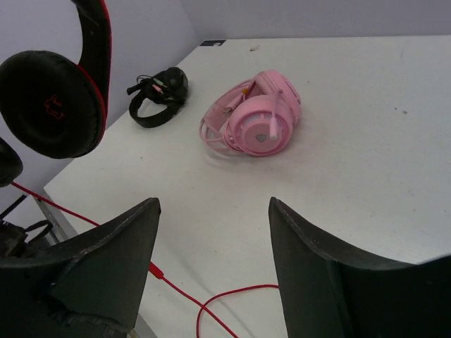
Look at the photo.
gripper tip distance to the pink headphones (cm)	30.5
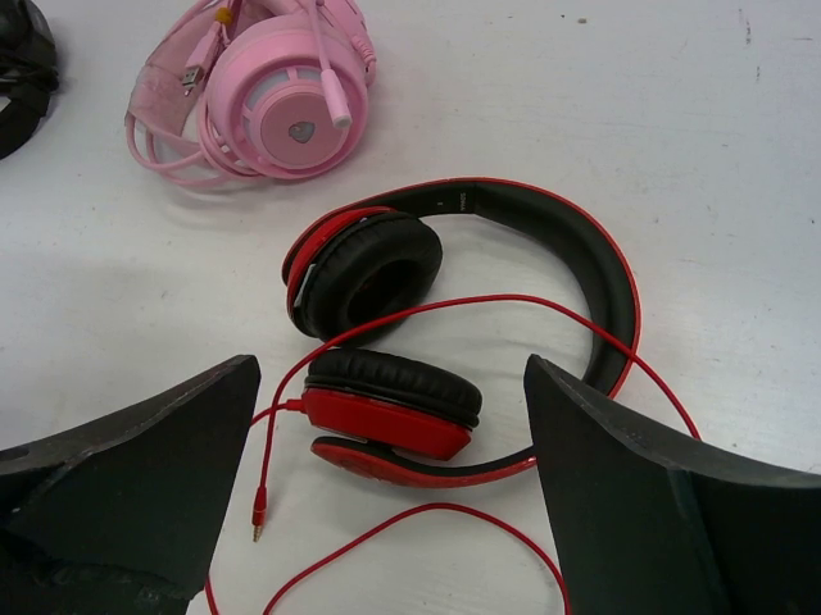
gripper tip distance to the pink headphones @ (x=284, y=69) (cm)	23.4
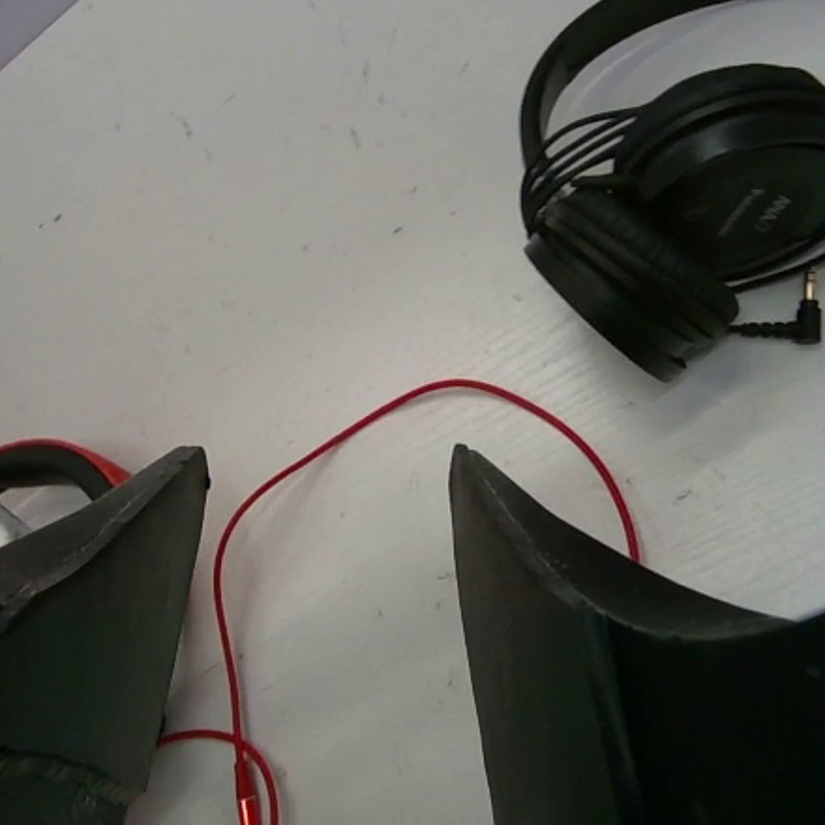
gripper tip distance to the black headphones (cm)	15.3
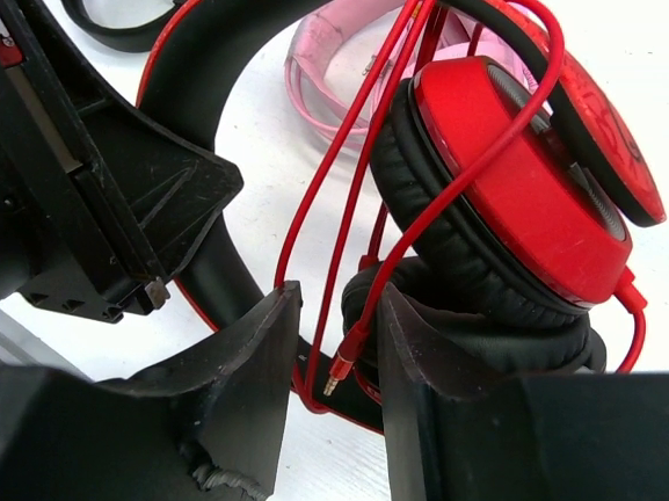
gripper tip distance to the pink headphones @ (x=324, y=30) (cm)	33.9
